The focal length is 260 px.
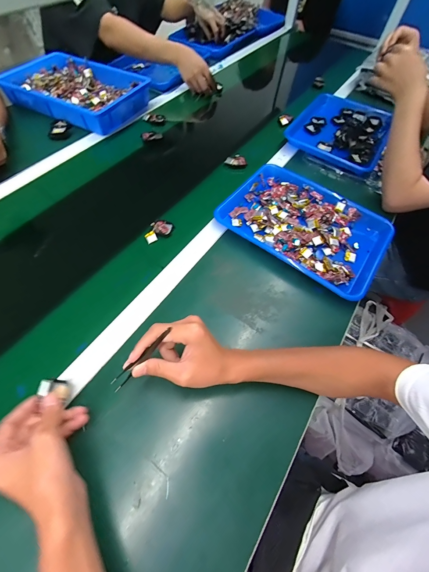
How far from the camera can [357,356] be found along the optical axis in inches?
14.82

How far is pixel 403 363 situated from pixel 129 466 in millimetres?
402

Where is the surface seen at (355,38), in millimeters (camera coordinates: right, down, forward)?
(692, -1216, 1291)

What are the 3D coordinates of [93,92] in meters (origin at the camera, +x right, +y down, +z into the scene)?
(-0.365, -0.582, 0.792)

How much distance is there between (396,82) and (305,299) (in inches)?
18.90

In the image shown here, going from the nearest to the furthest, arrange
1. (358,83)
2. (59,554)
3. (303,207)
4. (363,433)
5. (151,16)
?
1. (59,554)
2. (303,207)
3. (363,433)
4. (358,83)
5. (151,16)

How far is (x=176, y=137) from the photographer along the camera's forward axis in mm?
2173

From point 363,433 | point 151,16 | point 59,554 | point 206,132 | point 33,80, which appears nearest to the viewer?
point 59,554

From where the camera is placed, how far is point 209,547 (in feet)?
1.000

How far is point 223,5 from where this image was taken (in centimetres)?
119.4

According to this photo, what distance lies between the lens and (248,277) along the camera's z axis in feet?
1.658

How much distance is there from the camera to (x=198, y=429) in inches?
14.51

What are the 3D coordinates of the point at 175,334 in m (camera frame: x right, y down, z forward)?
(-0.047, 0.058, 0.314)

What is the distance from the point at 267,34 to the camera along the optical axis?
1.215m

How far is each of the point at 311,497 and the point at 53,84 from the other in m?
1.154

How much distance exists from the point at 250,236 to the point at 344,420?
0.553 metres

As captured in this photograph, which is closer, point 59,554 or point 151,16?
point 59,554

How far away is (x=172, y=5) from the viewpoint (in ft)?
3.494

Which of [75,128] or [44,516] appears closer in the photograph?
[44,516]

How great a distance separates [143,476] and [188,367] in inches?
6.26

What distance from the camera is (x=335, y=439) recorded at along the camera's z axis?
0.658m

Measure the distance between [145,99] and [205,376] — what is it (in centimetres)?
84.7

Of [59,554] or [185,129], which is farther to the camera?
[185,129]
